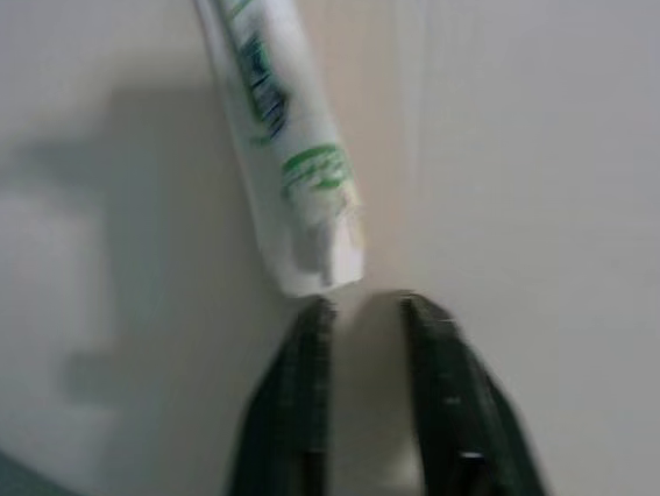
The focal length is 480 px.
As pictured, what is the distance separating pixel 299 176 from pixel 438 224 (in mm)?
34

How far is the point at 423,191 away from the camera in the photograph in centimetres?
10.9

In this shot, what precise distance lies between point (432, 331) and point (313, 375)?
24mm

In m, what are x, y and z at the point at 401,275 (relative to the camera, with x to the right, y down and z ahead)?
(0.015, 0.006, 0.102)

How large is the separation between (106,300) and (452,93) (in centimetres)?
9.9

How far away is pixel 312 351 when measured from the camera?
85 mm

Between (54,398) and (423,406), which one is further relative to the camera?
(54,398)

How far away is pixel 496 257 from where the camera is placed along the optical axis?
0.106 meters

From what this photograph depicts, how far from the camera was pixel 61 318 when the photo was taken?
0.122 m

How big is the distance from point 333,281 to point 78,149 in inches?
3.35

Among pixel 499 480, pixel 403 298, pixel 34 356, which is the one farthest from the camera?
pixel 34 356

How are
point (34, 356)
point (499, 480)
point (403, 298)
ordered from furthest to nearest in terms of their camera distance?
point (34, 356) > point (403, 298) > point (499, 480)

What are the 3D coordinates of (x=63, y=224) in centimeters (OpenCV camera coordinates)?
(-7.1, -0.6, 12.5)

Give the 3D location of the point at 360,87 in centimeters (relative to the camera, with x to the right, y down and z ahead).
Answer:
(0.7, -3.8, 11.1)

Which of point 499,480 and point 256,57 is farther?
point 256,57

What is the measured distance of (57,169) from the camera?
130 millimetres

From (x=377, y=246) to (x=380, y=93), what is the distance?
0.037 m

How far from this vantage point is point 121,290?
0.398 feet

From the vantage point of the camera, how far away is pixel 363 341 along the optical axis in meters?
0.102

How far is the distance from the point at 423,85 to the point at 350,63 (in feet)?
0.059

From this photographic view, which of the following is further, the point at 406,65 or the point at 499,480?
the point at 406,65

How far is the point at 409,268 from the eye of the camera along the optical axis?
0.102 m

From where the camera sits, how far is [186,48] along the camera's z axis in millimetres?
126
